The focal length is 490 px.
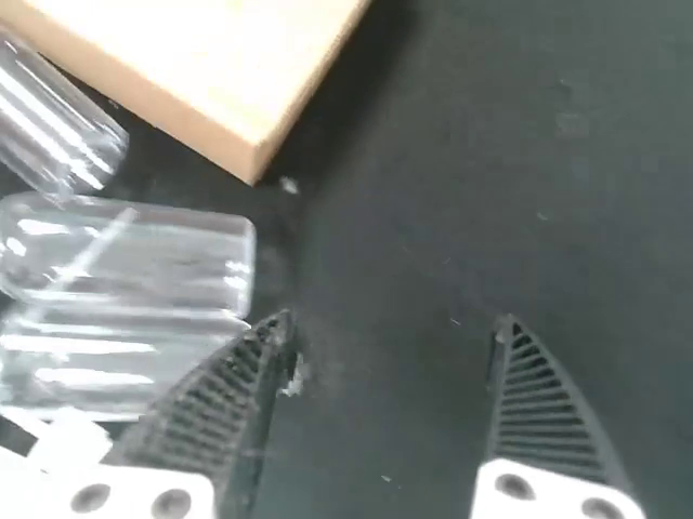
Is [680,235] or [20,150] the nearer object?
[20,150]

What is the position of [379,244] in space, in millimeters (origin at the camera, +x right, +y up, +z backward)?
(19, 4, -245)

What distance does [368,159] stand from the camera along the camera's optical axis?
0.251 meters

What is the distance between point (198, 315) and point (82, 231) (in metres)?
0.060

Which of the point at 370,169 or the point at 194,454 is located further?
the point at 370,169

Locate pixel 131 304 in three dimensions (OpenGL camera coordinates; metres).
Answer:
(-0.088, -0.022, -0.208)

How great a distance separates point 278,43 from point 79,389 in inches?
7.25

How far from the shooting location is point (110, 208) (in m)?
0.215

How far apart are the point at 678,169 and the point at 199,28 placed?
27.8 centimetres

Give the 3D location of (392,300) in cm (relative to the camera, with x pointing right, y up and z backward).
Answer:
(2.6, -2.3, -24.3)

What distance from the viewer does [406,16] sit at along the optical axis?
0.268 metres

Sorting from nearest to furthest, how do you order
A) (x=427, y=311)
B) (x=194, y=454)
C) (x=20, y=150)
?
(x=194, y=454) → (x=20, y=150) → (x=427, y=311)

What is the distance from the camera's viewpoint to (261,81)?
243mm

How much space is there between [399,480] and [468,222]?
0.132 metres

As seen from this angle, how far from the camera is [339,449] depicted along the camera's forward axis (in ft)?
0.752

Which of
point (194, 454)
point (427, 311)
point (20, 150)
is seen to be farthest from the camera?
point (427, 311)

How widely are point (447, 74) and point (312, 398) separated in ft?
0.603

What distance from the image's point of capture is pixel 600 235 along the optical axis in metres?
0.271

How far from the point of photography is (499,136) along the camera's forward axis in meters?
0.268

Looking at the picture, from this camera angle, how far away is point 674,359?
0.269m

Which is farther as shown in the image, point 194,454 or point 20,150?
point 20,150

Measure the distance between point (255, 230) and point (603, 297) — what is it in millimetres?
188

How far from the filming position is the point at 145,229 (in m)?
0.214
